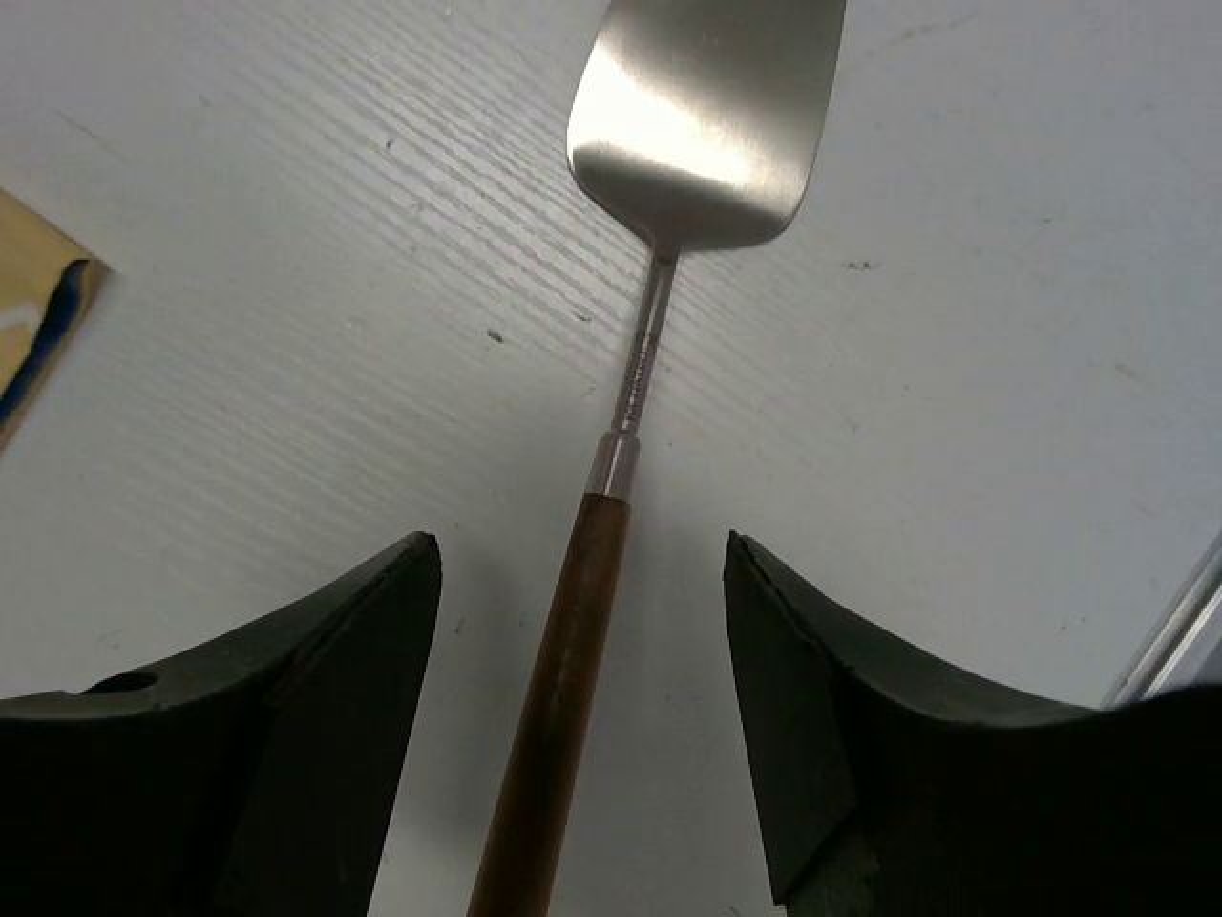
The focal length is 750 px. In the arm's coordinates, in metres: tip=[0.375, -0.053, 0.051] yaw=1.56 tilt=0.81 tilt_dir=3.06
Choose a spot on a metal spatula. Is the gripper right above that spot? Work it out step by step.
Metal spatula: at (701, 94)
Going straight down, the gripper lands at: (578, 546)
Offset right in the picture ≈ 0.030 m
Offset up in the picture ≈ 0.103 m
Picture right, in the arm's axes = (cos(yaw), sin(yaw)) = (cos(1.56), sin(1.56)) = (0.011, 1.000)
Picture up, in the arm's axes = (-sin(yaw), cos(yaw)) = (-1.000, 0.011)
Move = offset right × picture right + offset up × picture up = 0.030 × (0.011, 1.000) + 0.103 × (-1.000, 0.011) = (-0.103, 0.031) m
Target = tip + move = (0.375, -0.053) + (-0.103, 0.031) = (0.272, -0.022) m
Length of the move = √((-0.103)² + 0.031²) = 0.108 m
Lined up (within 0.02 m)? 0.108 ≥ 0.02, so no
